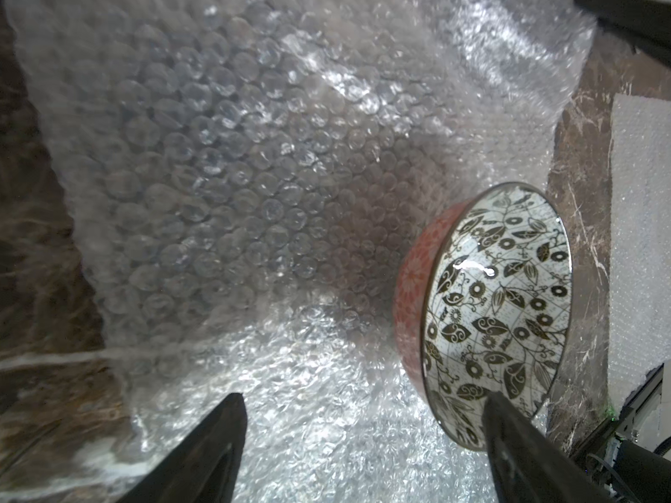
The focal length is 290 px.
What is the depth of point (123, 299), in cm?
10.2
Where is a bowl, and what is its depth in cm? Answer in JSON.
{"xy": [482, 297], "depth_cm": 18.9}
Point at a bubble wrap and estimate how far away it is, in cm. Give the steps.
Position in the image: (650, 123)
Endpoints: (635, 388), (651, 98)
Apparent size = √((651 - 635)² + (388 - 98)²) = 290 px
Physical size ≈ 39.6 cm
Distance = focal length × physical size / apparent size = 290 × 39.6 / 290 = 39.6 cm
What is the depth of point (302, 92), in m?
0.133
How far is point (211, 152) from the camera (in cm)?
11.4
